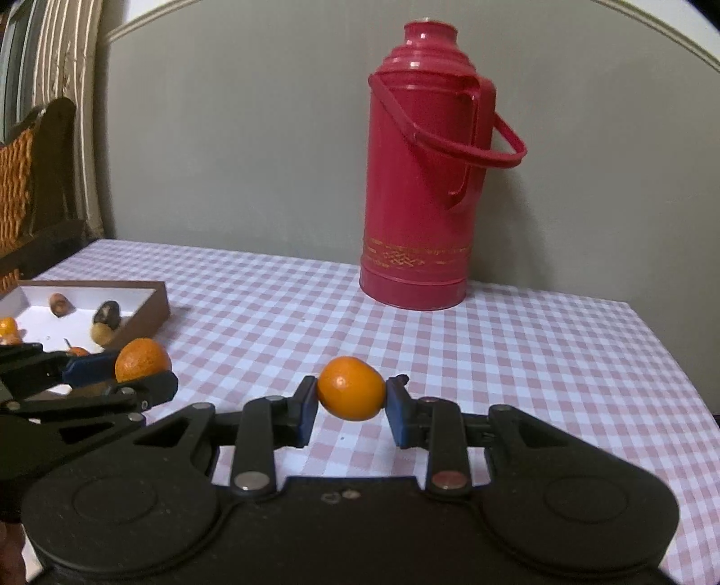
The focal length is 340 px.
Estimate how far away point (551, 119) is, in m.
0.386
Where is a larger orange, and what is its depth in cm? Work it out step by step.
Pixel: (351, 390)
Edge pixels: (321, 372), (381, 407)
Size in the image = sqrt((381 - 321)^2 + (407 - 372)^2) = 69 px
Actual size: about 2.8 cm
Depth = focal length * actual size / size in the image = 340 * 2.8 / 69 = 13.8 cm
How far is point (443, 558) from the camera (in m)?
0.038
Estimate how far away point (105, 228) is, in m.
0.711
